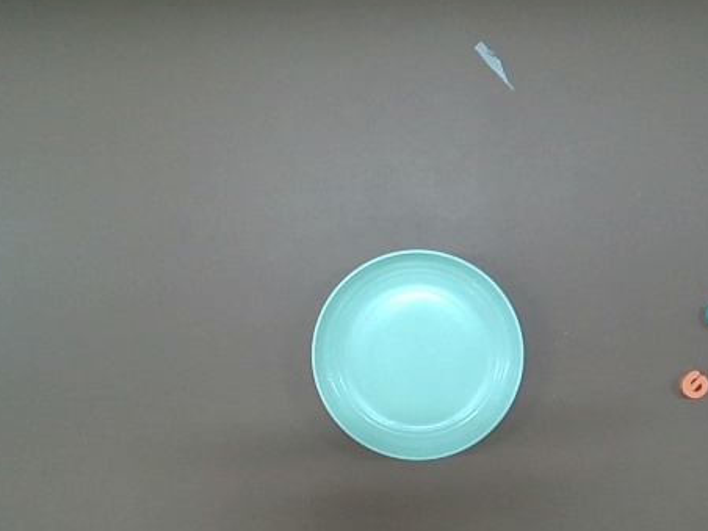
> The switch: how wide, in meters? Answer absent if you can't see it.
absent
